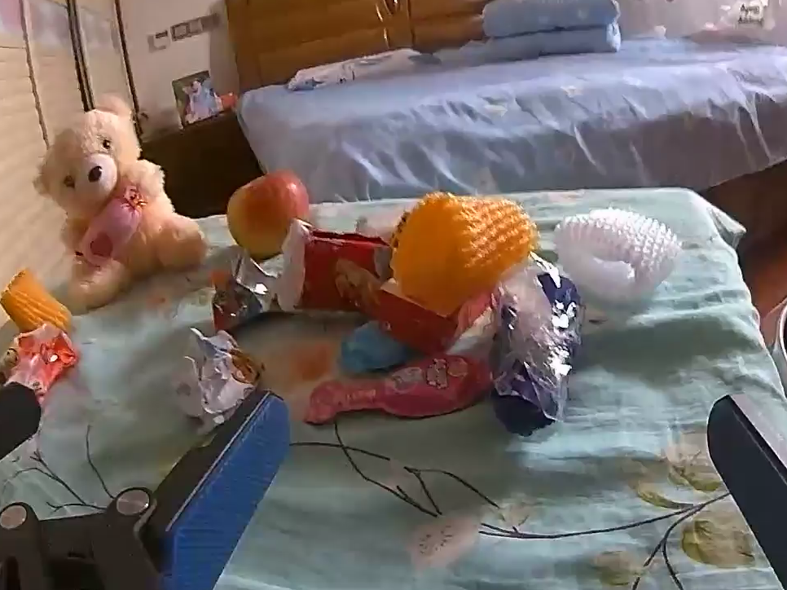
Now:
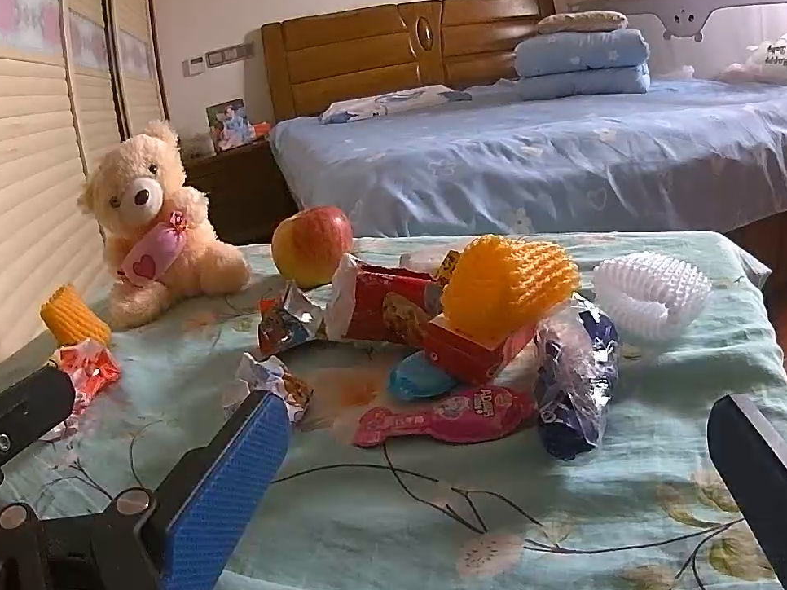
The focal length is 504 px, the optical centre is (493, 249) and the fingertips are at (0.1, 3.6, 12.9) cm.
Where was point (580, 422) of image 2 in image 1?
[537, 393]
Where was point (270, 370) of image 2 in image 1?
[218, 345]
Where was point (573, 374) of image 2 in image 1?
[530, 341]
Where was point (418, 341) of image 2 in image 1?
[372, 310]
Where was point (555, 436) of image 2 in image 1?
[511, 409]
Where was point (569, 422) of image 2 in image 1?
[524, 394]
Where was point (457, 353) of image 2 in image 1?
[410, 321]
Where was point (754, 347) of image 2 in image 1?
[728, 310]
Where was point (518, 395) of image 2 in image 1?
[474, 365]
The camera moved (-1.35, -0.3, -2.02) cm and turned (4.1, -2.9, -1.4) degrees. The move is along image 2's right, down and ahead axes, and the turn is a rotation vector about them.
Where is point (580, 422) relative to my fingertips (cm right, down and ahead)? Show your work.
Match in image 1: (537, 393)
Lens distortion: too large to triangulate
Depth by eye ≈ 23.9 cm
Right of the camera ≈ 4.3 cm
Down from the camera ≈ 8.6 cm
Offset = (right, down, depth) − fingertips = (4.3, 8.6, 23.9) − (0.1, 3.6, 12.9) = (4.2, 5.0, 11.0) cm
If I closed now, would that point be between the fingertips? no
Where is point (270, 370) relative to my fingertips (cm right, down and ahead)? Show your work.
Match in image 1: (218, 345)
Lens distortion: too large to triangulate
Depth by eye ≈ 32.3 cm
Right of the camera ≈ -15.7 cm
Down from the camera ≈ 8.5 cm
Offset = (right, down, depth) − fingertips = (-15.7, 8.5, 32.3) − (0.1, 3.6, 12.9) = (-15.8, 4.9, 19.4) cm
If I closed now, would that point be between the fingertips? no
